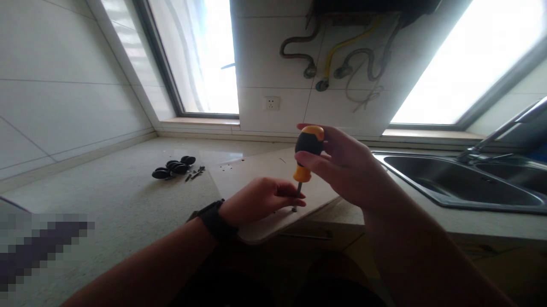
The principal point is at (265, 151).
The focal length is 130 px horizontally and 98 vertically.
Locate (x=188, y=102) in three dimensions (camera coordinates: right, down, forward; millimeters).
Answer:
(-571, -482, 994)

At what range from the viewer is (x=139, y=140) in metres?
0.797

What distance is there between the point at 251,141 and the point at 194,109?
2.094ft

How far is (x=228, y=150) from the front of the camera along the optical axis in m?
0.691

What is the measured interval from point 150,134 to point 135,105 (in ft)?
0.765

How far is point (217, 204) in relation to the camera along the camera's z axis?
19.9cm

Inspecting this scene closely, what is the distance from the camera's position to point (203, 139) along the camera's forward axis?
2.798 ft

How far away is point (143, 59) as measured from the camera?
752 millimetres

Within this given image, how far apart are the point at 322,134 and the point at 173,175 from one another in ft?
1.804

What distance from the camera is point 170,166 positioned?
497mm

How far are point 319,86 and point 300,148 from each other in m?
0.628

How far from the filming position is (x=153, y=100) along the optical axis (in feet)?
2.870

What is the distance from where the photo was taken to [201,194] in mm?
410

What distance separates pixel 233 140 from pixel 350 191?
2.535ft

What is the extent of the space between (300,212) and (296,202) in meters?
0.052

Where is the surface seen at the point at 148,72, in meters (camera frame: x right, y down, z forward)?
(-0.689, -0.626, 0.791)

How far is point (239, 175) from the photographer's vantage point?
367mm

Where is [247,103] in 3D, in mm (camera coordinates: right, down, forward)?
(-87, -330, 682)
